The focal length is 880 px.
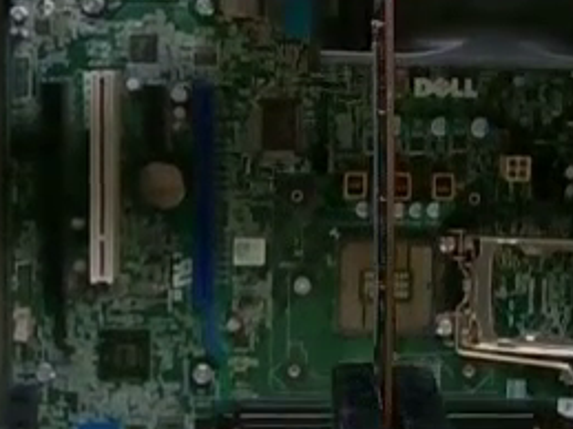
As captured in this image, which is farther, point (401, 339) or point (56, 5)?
point (401, 339)

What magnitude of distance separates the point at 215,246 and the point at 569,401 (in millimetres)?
166

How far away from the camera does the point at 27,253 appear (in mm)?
374

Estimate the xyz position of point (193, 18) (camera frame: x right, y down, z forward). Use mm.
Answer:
(-38, -81, 358)

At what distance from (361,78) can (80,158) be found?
120 millimetres

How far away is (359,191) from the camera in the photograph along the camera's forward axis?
36.4 centimetres

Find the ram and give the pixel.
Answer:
(381, 158)

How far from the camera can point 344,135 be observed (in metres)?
0.365

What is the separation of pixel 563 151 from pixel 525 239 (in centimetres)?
4.2

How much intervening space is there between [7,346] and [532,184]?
0.231m

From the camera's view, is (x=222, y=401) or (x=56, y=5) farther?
(x=222, y=401)

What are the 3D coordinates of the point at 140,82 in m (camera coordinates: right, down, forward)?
(-0.059, -0.054, 0.355)

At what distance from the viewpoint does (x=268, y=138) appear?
36.6 cm

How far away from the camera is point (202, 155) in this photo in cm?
36.5

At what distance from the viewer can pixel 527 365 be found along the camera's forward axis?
38.1 cm

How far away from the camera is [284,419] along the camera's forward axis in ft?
1.243

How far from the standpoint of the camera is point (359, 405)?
0.145 metres

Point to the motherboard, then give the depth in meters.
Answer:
(279, 224), 0.372 meters
